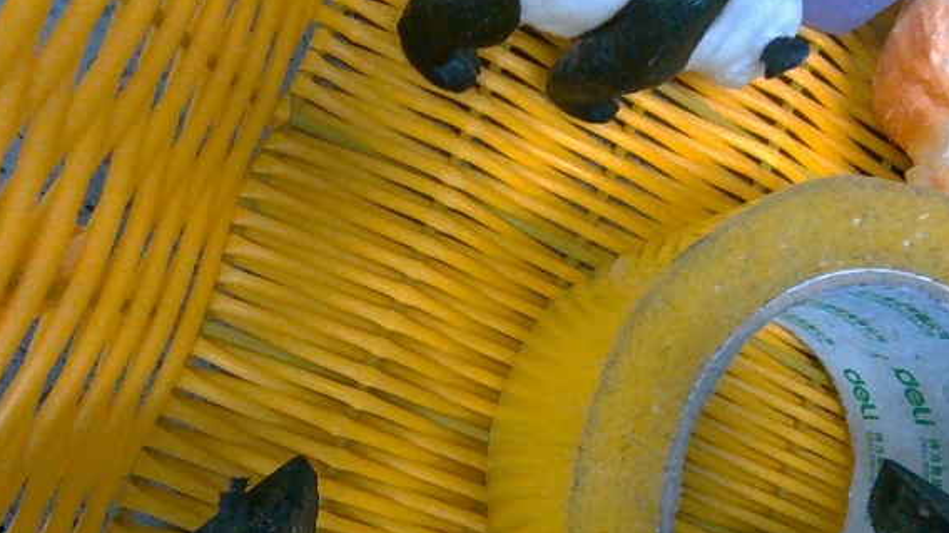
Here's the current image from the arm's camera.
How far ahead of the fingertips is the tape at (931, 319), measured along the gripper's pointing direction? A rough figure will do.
Around 0.03 m to go.
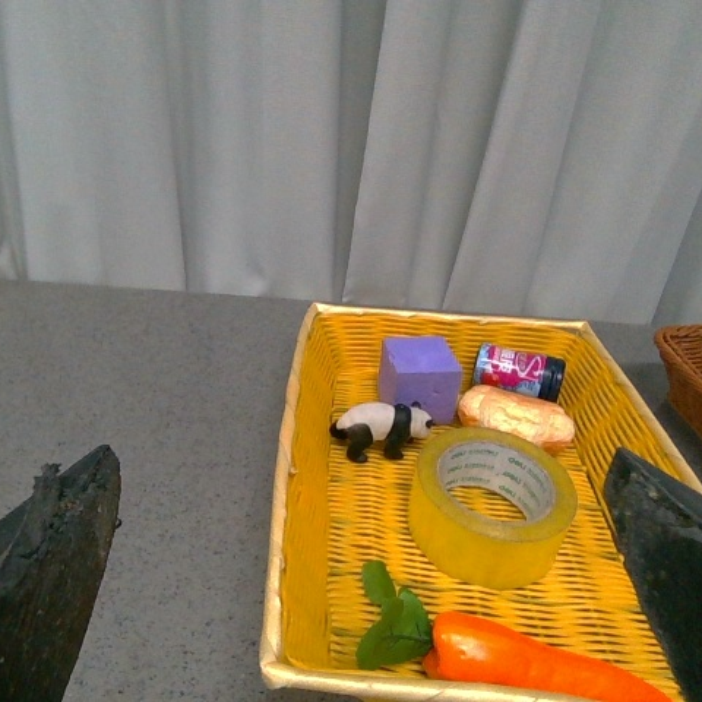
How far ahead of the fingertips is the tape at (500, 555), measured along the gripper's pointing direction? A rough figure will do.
Around 0.18 m to go.
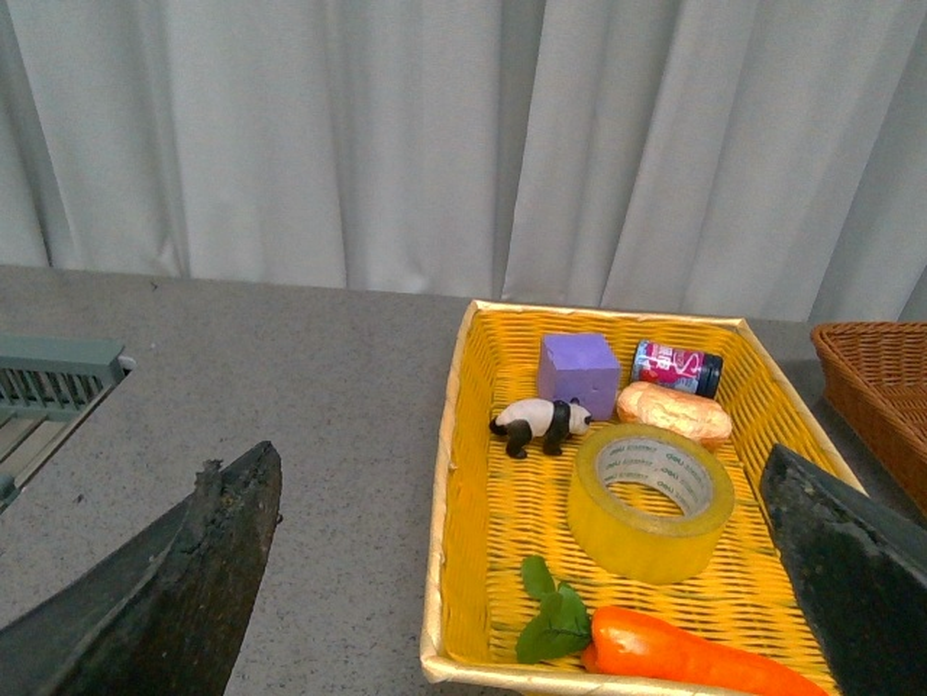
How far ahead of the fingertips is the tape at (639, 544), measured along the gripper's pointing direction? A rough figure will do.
Around 0.18 m to go.
